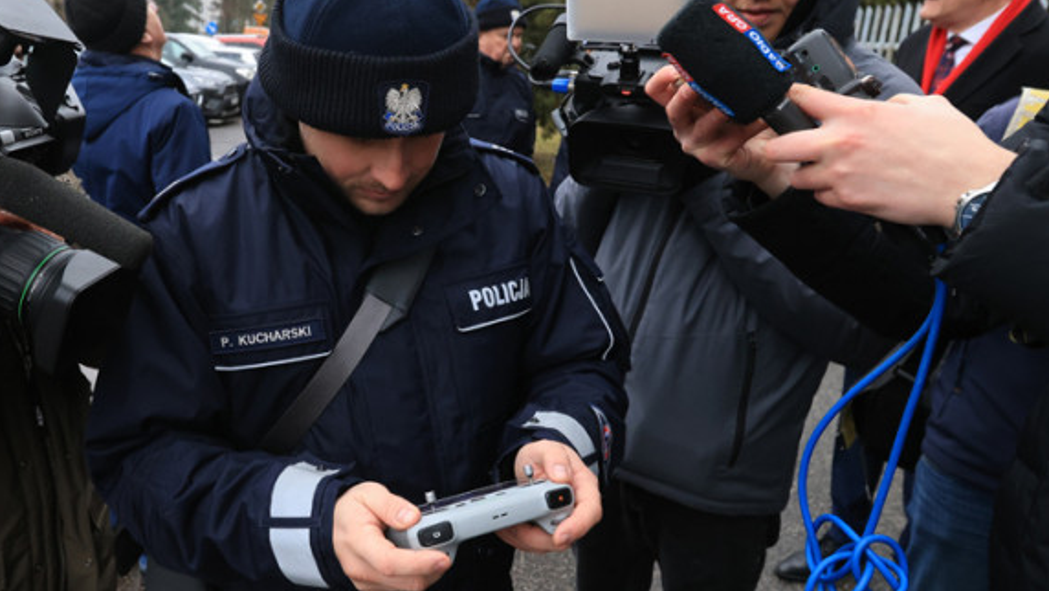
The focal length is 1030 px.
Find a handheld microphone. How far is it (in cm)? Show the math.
Position in the image: (732, 65)
Endpoints: (675, 11), (802, 129)
Size in the image = √((802 − 675)² + (129 − 11)²) = 173 px
Real size ≈ 14.2 cm
Distance from the camera = focal length × real size ÷ size in the image = 1030 × 14.2 ÷ 173 = 84.5 cm
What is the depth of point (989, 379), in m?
1.346
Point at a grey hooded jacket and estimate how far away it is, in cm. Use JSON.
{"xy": [703, 263], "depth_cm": 127.6}
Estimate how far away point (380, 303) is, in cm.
102.4
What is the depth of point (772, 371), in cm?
127.5
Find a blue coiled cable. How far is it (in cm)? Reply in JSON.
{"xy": [868, 546], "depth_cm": 119.0}
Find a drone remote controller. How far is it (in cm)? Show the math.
Position in the image: (485, 514)
Endpoints: (391, 538), (573, 492)
Size in the image = √((573 − 391)² + (538 − 492)²) = 188 px
Real size ≈ 16.0 cm
Distance from the camera = focal length × real size ÷ size in the image = 1030 × 16.0 ÷ 188 = 87.7 cm
